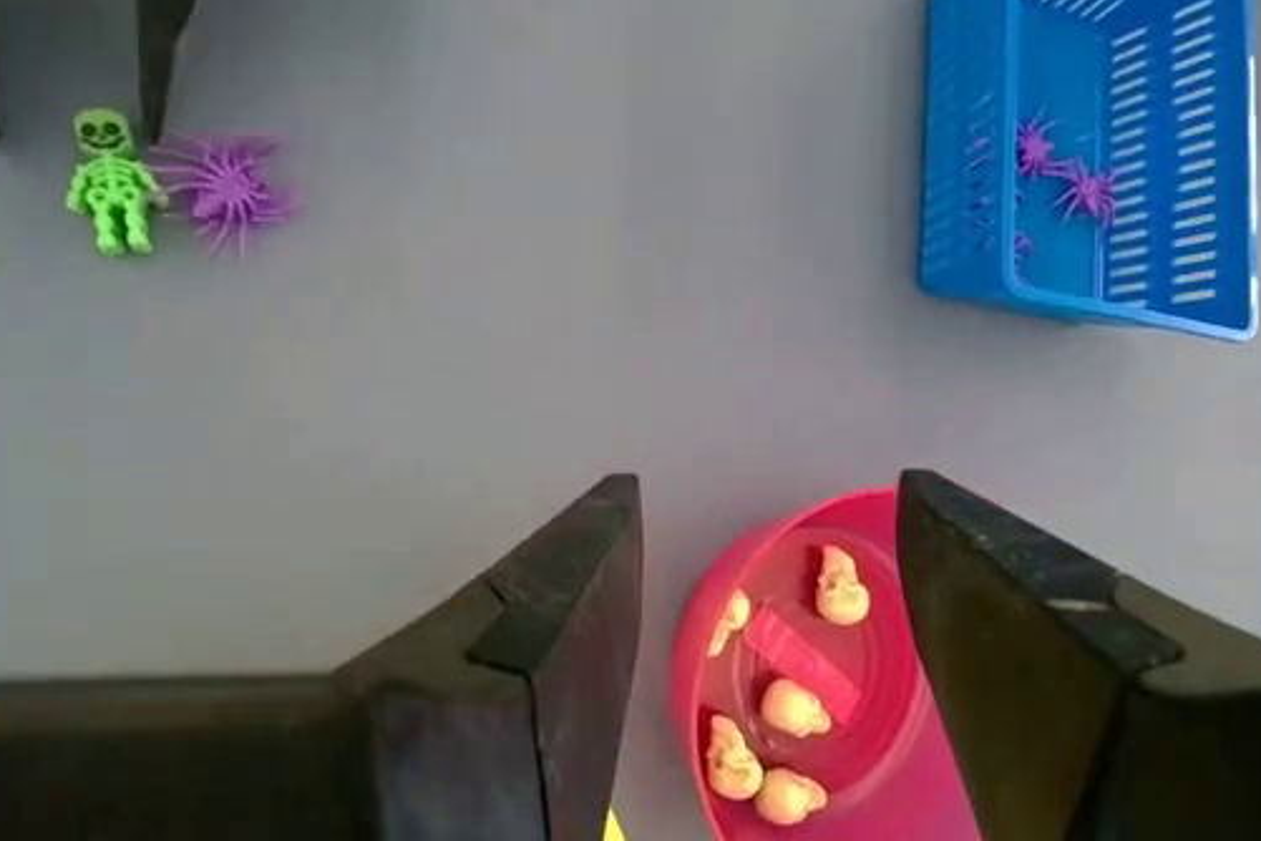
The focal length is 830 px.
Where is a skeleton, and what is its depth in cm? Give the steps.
Position in the image: (109, 177)
Endpoints: (110, 256), (124, 113)
Span in the image = √((124 − 110)² + (256 − 113)²) = 144 px
Real span ≈ 3.6 cm
Depth = focal length × real span ÷ span in the image = 830 × 3.6 ÷ 144 = 20.8 cm
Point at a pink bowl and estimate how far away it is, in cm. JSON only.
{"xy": [831, 693], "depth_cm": 26.5}
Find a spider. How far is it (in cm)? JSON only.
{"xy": [227, 187], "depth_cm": 21.1}
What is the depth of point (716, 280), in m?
0.268
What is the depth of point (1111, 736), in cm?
6.2
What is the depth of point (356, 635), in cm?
21.8
